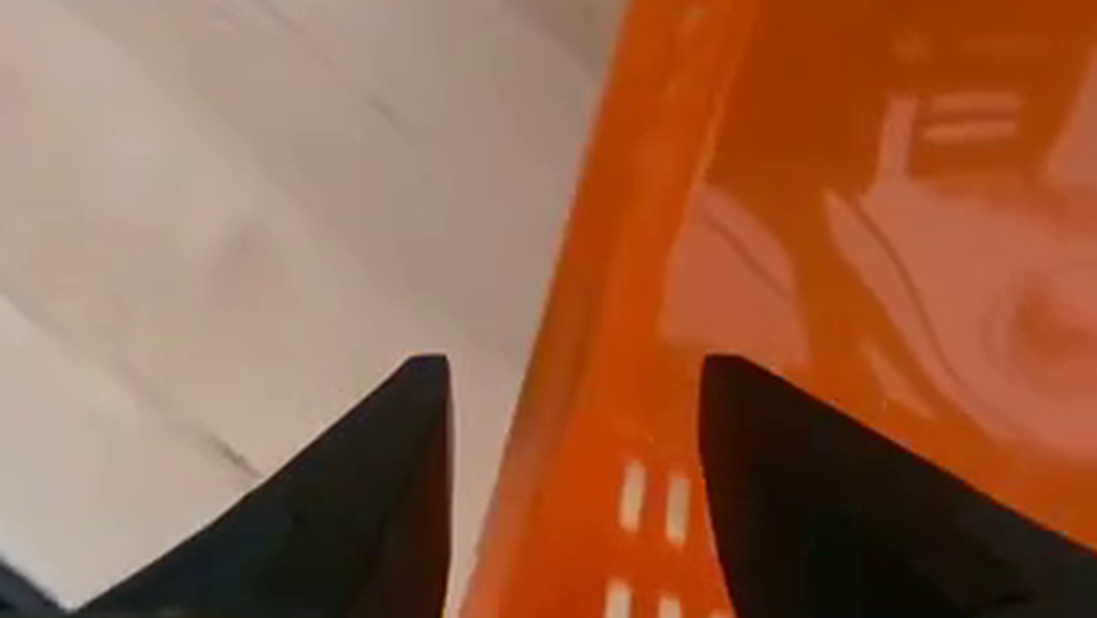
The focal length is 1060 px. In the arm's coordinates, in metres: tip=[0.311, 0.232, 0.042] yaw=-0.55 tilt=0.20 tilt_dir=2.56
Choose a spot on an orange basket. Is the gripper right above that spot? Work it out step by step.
Orange basket: pixel (1063, 163)
Going straight down, the gripper lands at: (629, 240)
Offset right in the image ≈ 0.056 m
Offset up in the image ≈ 0.013 m
Image right, in the arm's axes = (cos(yaw), sin(yaw)) = (cos(-0.55), sin(-0.55)) = (0.853, -0.523)
Image up, in the arm's axes = (-sin(yaw), cos(yaw)) = (0.523, 0.853)
Move = offset right · image right + offset up · image up = 0.056 · (0.853, -0.523) + 0.013 · (0.523, 0.853) = (0.055, -0.018) m
New position = tip + move = (0.311, 0.232) + (0.055, -0.018) = (0.366, 0.214) m
Length of the move = √(0.055² + (-0.018)²) = 0.058 m
Lined up (within 0.02 m)? 0.058 ≥ 0.02, so no
